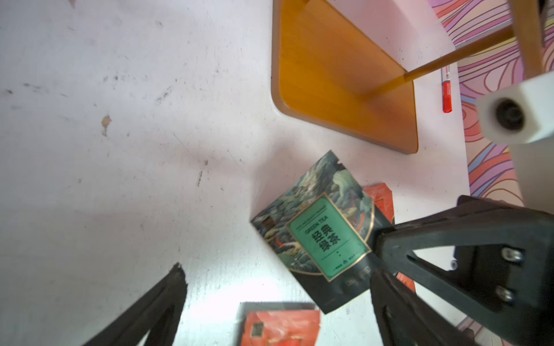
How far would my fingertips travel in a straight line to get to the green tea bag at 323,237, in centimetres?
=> 5.6 cm.
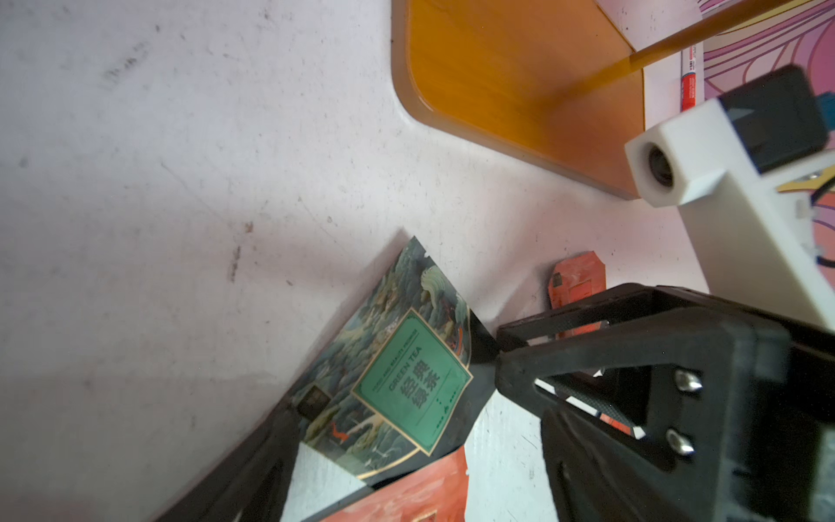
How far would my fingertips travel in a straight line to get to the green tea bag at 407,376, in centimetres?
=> 2.4 cm.
